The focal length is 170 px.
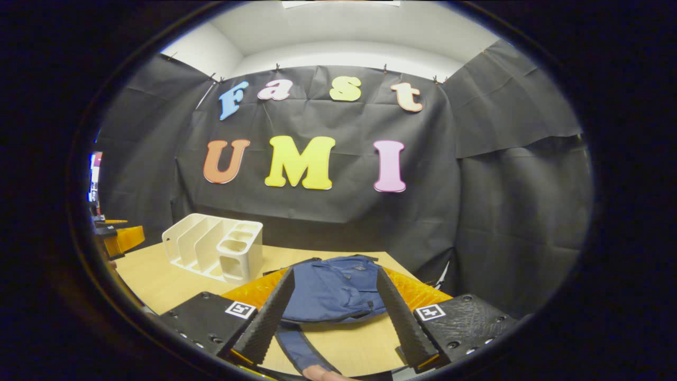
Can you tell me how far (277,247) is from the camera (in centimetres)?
83.2

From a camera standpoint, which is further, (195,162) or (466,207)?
(195,162)

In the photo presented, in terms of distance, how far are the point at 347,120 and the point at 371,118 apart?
0.411 ft

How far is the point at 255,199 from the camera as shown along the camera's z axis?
83.5cm

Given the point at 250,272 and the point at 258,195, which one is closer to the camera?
the point at 250,272

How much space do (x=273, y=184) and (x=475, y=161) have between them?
3.310 feet

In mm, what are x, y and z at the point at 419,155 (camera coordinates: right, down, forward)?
(417, -291, 771)

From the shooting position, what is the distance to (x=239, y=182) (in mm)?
830

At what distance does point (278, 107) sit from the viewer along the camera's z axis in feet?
2.609

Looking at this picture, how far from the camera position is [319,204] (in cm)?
82.7

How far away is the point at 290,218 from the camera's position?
824mm

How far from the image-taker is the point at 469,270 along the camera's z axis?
58.8 centimetres

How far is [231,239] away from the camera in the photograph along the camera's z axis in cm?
47.1

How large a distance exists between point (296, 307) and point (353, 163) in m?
0.727

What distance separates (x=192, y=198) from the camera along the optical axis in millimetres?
822

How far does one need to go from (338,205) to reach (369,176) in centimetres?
21.6

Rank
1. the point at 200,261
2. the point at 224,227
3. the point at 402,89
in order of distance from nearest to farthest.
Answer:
the point at 200,261, the point at 224,227, the point at 402,89

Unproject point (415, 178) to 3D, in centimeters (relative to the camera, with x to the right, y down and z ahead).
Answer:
(39.3, -15.6, 78.9)

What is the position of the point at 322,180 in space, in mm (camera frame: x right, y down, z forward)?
(-65, -144, 833)

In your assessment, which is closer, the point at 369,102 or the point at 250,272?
the point at 250,272

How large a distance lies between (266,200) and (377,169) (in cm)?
57.4

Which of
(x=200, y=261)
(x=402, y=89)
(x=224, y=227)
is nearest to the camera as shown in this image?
(x=200, y=261)

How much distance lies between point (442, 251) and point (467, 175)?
1.487 ft
